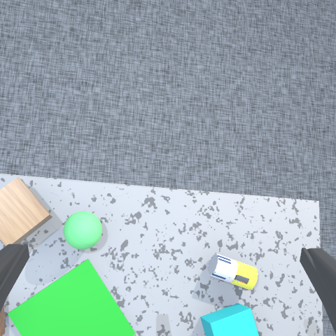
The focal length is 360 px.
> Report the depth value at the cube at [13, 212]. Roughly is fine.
341 millimetres
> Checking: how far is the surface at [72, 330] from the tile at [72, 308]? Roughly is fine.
22 millimetres
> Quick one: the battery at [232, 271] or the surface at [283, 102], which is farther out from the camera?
the surface at [283, 102]
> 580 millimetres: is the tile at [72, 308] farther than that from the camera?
no
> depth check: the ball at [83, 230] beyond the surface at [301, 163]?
no
